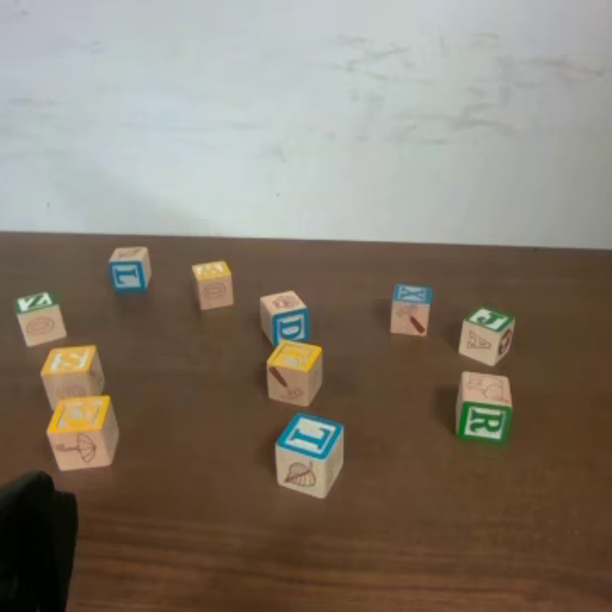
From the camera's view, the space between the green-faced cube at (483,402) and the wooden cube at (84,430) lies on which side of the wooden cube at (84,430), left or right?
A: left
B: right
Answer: B
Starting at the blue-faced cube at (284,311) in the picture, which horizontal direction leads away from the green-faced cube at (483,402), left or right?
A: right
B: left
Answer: B
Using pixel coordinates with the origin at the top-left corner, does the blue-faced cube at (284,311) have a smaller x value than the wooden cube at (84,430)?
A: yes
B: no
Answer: B
